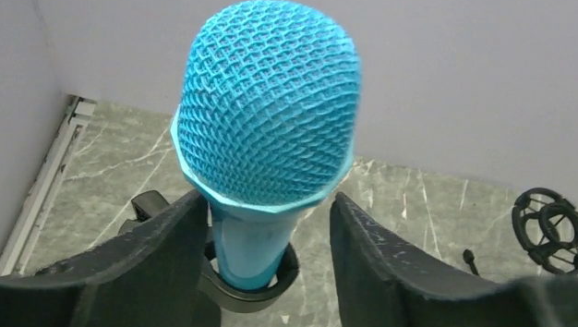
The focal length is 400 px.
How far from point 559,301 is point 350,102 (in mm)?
86

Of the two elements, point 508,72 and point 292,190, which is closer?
point 292,190

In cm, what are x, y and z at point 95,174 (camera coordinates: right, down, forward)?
(-26.7, 1.5, 54.6)

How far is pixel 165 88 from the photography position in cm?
57.6

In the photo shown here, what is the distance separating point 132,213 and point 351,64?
48.6 centimetres

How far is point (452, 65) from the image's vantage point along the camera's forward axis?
0.492 meters

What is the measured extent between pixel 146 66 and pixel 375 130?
348 mm

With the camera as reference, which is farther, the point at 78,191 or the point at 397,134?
the point at 397,134

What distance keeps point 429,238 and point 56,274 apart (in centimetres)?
62.5

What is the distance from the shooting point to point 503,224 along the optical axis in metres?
0.677

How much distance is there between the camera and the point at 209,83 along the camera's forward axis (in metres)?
0.113

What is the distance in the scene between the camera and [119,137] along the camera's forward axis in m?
0.580

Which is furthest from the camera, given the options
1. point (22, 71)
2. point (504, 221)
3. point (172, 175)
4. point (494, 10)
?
point (504, 221)

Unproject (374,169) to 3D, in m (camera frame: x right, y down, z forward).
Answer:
(0.142, 0.010, 0.665)

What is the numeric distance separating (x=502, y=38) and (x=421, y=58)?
91 mm

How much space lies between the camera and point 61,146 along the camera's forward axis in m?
0.569

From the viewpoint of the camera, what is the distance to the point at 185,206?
0.122 m

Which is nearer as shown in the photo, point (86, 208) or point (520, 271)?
point (86, 208)

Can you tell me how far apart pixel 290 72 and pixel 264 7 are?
0.026m

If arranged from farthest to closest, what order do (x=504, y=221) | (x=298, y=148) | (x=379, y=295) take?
(x=504, y=221) → (x=298, y=148) → (x=379, y=295)

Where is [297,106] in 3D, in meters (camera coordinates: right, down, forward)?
(0.002, -0.016, 0.109)

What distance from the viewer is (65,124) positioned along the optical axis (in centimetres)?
58.9

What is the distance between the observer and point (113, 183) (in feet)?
1.794
